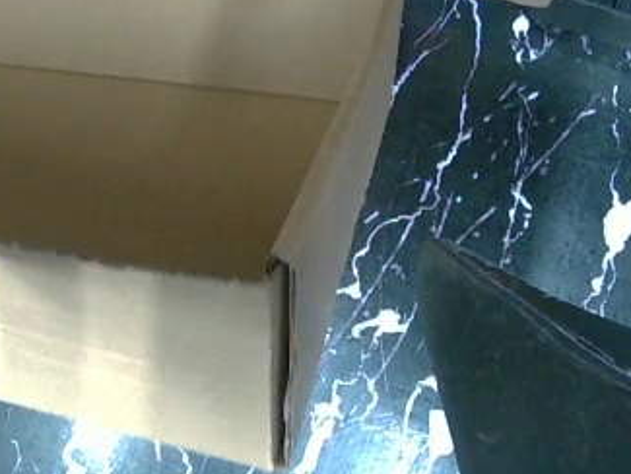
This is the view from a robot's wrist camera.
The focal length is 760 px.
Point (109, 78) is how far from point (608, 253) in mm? 203 mm
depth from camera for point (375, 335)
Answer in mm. 327 mm
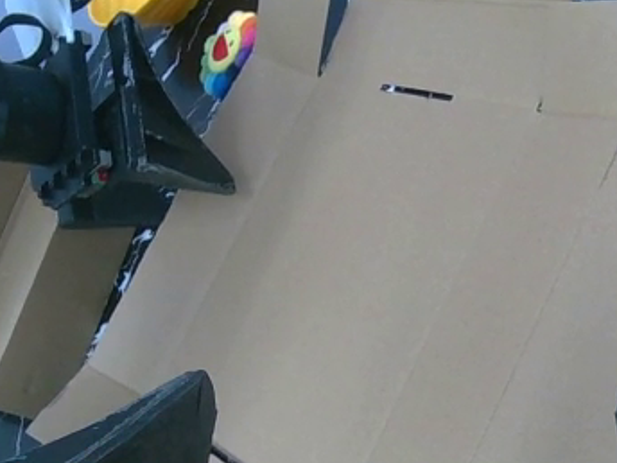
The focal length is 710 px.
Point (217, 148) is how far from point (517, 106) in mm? 239 mm
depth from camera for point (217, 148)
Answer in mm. 548 mm
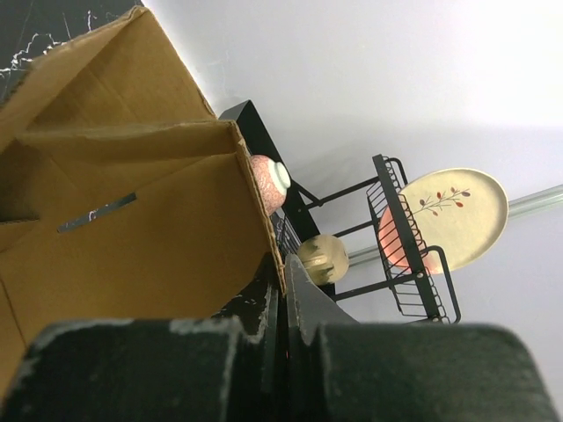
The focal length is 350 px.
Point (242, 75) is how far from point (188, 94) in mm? 502 mm
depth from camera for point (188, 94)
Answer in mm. 156 mm
